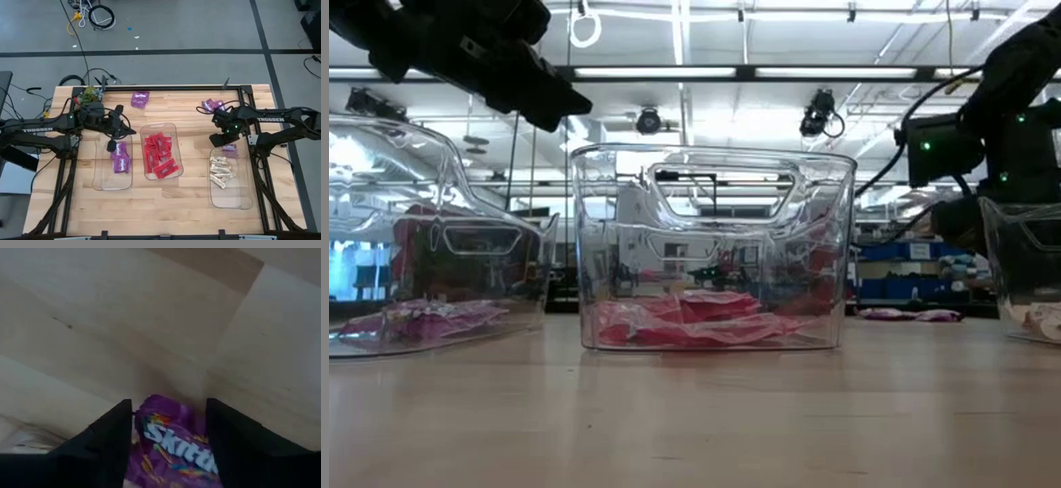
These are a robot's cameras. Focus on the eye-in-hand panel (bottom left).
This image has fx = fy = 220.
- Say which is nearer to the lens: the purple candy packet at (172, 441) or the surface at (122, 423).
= surface at (122, 423)
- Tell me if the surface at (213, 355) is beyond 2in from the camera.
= Yes.
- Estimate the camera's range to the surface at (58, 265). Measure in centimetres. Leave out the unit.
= 9
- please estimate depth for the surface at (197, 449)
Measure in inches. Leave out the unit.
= 4
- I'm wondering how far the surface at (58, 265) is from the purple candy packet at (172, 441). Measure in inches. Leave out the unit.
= 4
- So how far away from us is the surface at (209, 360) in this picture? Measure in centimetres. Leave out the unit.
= 11
